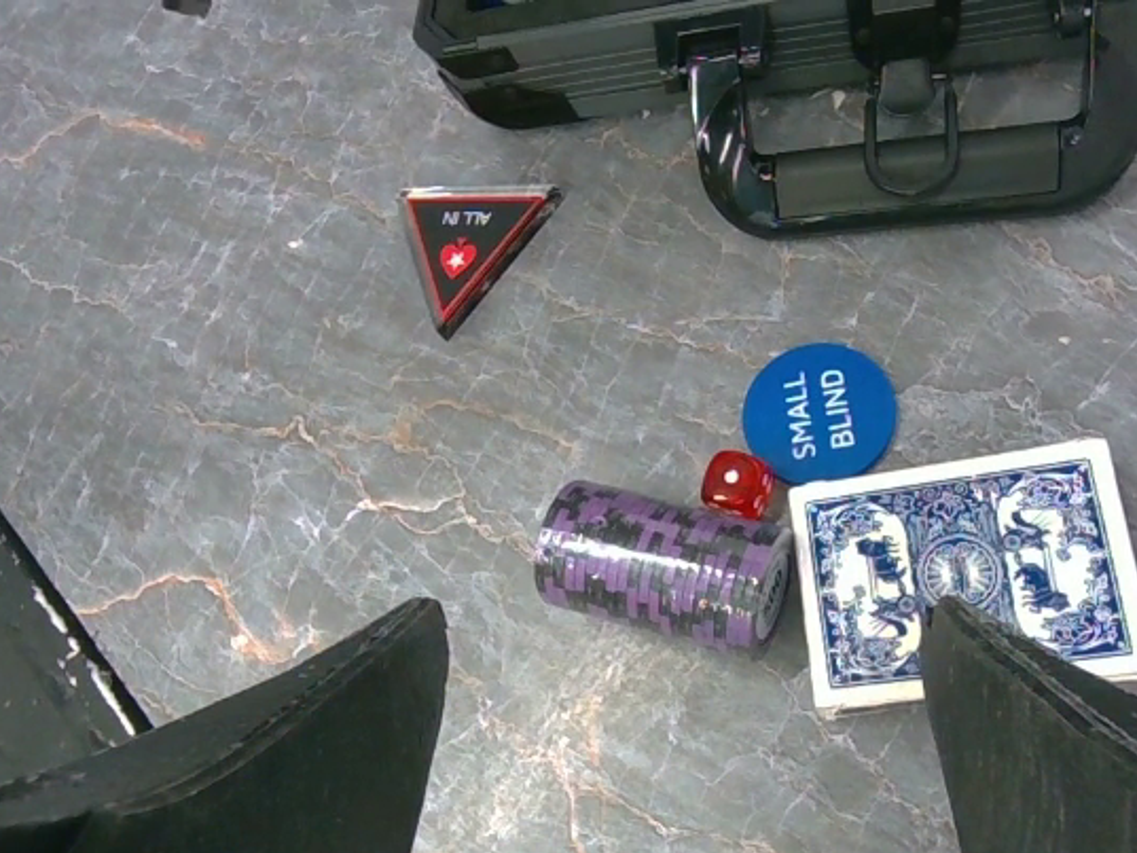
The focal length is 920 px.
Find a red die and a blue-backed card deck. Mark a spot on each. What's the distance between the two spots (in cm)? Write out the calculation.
Red die: at (737, 481), depth ≈ 27.7 cm
Blue-backed card deck: at (991, 530), depth ≈ 25.3 cm
Gap across the image ≈ 7.1 cm
Depth gap = 27.7 - 25.3 = 2.4 cm
Total distance = sqrt(gap across the image^2 + depth gap^2) = sqrt(7.1^2 + 2.4^2) = 7.5 cm
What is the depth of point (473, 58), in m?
0.31
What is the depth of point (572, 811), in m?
0.28
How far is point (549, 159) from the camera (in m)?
0.35
